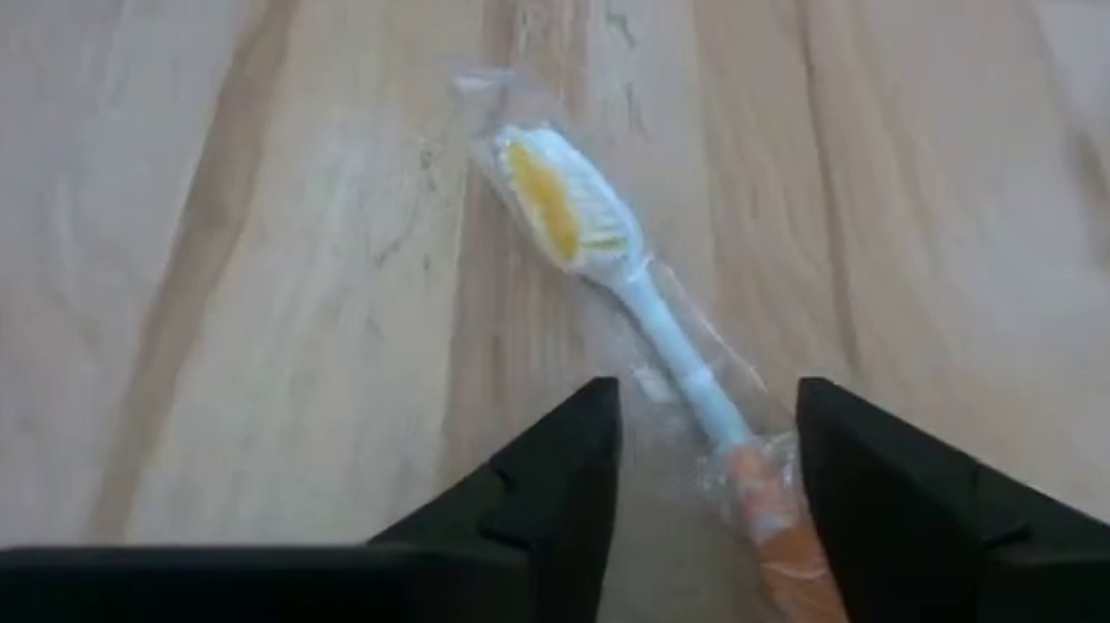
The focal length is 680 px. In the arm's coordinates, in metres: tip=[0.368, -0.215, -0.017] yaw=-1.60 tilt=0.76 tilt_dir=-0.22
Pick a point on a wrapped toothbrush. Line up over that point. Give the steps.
Wrapped toothbrush: at (634, 297)
Where the gripper would land: (701, 400)
Gap right in the image ≈ -0.011 m
Gap up in the image ≈ 0.016 m
Image right, in the arm's axes = (cos(yaw), sin(yaw)) = (cos(-1.60), sin(-1.60)) = (-0.029, -1.000)
Image up, in the arm's axes = (-sin(yaw), cos(yaw)) = (1.000, -0.029)
Move = gap right × image right + gap up × image up = -0.011 × (-0.029, -1.000) + 0.016 × (1.000, -0.029) = (0.016, 0.011) m
Goal = tip + move = (0.368, -0.215) + (0.016, 0.011) = (0.384, -0.204) m
Length of the move = √(0.016² + 0.011²) = 0.019 m
Lined up before the move (within 0.02 m)? 0.019 < 0.02, so yes
